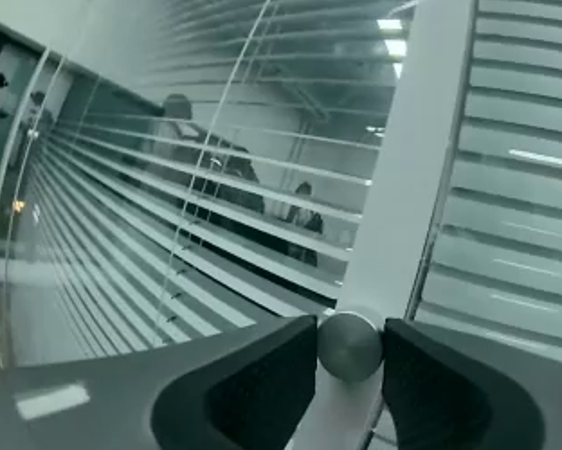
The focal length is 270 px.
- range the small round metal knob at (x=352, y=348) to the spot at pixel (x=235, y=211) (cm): 14
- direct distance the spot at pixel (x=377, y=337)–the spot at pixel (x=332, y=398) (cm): 6
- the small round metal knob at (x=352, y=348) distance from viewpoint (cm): 11
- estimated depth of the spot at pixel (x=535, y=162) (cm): 10
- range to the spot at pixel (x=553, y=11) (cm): 9
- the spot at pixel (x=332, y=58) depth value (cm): 19
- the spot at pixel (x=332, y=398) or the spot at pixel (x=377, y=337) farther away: spot at pixel (x=332, y=398)
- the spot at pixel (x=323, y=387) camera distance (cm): 14
